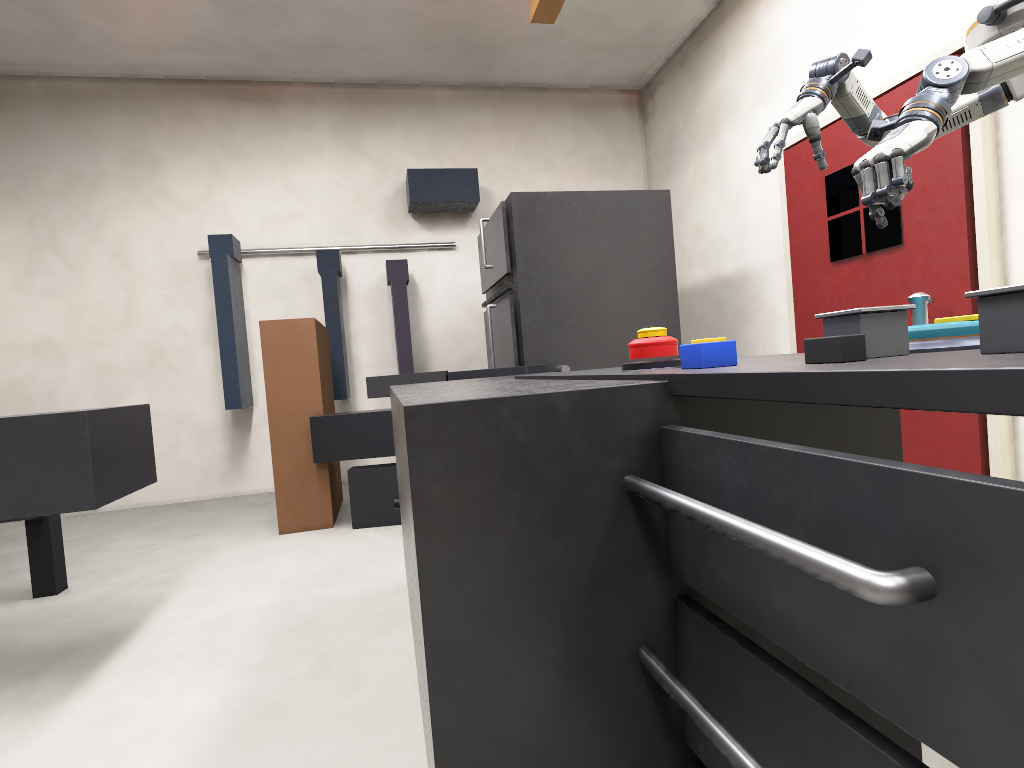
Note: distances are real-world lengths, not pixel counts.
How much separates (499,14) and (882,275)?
126.63 inches

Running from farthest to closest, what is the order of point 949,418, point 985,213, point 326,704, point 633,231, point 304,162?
point 304,162 → point 633,231 → point 949,418 → point 985,213 → point 326,704

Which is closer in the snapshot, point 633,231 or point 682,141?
point 633,231

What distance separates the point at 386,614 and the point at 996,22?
244.4 cm

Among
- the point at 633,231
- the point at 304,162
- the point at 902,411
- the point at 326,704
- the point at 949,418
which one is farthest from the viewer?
the point at 304,162

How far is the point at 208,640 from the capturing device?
211.0 cm

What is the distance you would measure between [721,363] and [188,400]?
500.4 centimetres

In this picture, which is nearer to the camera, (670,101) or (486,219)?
(486,219)

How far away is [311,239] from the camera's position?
504.9 centimetres

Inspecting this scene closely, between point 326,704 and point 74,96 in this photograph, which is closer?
point 326,704

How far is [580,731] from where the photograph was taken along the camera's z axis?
0.758m

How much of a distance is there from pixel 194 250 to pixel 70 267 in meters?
0.925

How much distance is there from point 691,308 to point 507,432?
4729 mm

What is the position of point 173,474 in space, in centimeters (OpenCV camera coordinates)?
(-281.0, 75.1, 483.3)

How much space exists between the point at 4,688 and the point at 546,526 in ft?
7.131

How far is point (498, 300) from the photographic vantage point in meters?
4.135

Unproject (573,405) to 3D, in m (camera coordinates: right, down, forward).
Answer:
(0.079, 0.028, 0.752)

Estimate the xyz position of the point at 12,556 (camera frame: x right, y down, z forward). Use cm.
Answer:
(-303.8, 104.9, 354.2)

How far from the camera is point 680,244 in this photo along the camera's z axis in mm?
5217

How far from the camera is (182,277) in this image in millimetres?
4834

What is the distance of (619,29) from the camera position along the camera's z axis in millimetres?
4623

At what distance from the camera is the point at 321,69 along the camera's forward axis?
4850 mm

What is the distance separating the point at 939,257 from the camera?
274.7 centimetres
